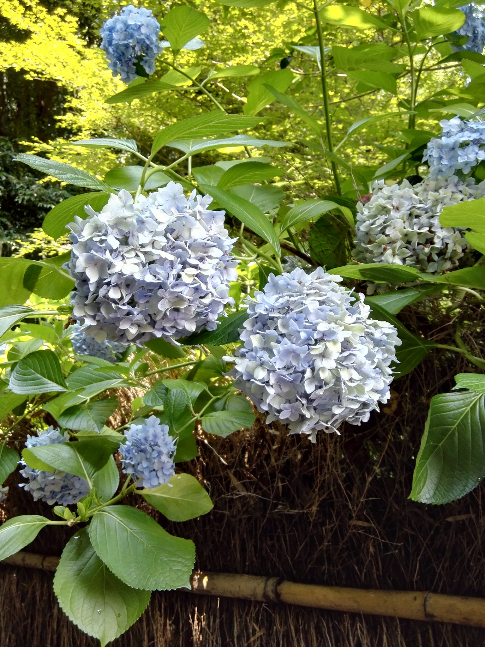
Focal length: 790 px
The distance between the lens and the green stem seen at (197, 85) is 1104 millimeters.
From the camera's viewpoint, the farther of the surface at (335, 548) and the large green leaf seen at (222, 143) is the surface at (335, 548).
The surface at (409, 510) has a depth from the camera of 919 millimeters.
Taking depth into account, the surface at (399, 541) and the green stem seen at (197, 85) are 660 millimeters apart.
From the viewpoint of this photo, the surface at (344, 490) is 936 millimeters away.
